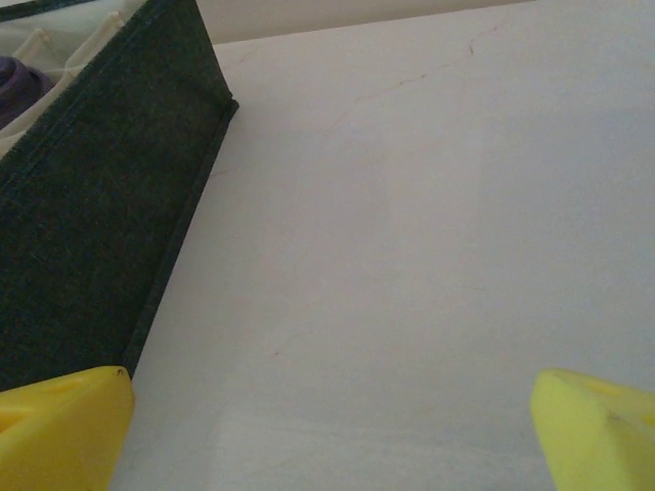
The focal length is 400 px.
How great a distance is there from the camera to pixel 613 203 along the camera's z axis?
200 millimetres

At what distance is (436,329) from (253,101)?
25.5 centimetres

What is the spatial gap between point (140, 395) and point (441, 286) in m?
0.152

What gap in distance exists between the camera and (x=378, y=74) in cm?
32.7

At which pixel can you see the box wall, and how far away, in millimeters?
[92, 205], 195 millimeters

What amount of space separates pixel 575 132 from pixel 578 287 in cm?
11.2

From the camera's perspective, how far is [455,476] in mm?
142

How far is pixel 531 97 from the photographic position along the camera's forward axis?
10.47 inches

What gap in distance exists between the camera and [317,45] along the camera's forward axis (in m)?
0.384

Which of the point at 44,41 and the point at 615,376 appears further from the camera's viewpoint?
the point at 44,41

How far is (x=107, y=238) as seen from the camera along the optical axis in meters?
0.203

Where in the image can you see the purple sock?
[14, 78]

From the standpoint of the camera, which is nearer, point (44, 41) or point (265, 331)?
point (265, 331)

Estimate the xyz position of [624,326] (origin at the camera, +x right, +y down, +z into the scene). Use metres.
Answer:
(0.121, 0.033, 0.161)

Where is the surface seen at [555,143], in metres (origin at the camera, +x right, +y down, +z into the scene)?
(0.135, -0.060, 0.235)

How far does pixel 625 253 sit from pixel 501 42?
21.3cm

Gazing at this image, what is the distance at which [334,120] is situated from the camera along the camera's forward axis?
0.298 meters

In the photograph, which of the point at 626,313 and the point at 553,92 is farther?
the point at 553,92

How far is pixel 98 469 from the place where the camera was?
0.083m
